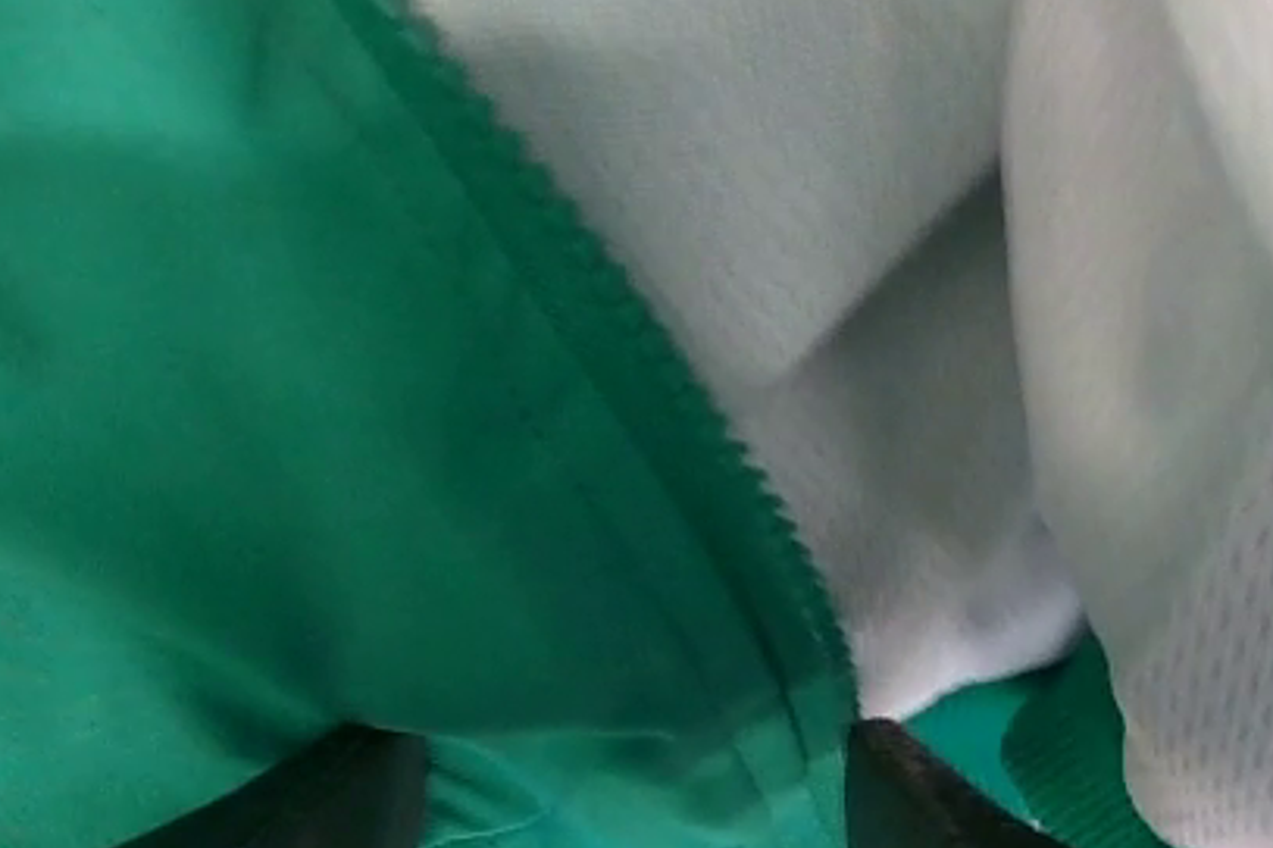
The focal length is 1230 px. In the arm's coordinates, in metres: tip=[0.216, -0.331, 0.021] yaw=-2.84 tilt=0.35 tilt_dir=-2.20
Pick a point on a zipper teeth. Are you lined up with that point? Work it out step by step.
Zipper teeth: pixel (492, 145)
Where the gripper would land: (625, 730)
Offset right in the image ~ -0.009 m
Offset up in the image ~ 0.071 m
Image right, in the arm's axes = (cos(yaw), sin(yaw)) = (cos(-2.84), sin(-2.84)) = (-0.955, -0.297)
Image up, in the arm's axes = (-sin(yaw), cos(yaw)) = (0.297, -0.955)
Move = offset right * image right + offset up * image up = -0.009 * (-0.955, -0.297) + 0.071 * (0.297, -0.955) = (0.030, -0.065) m
Goal = tip + move = (0.216, -0.331) + (0.030, -0.065) = (0.246, -0.396) m
Distance to move = sqrt(0.030**2 + (-0.065)**2) = 0.072 m
Lined up (within 0.02 m)? 0.072 >= 0.02, so no
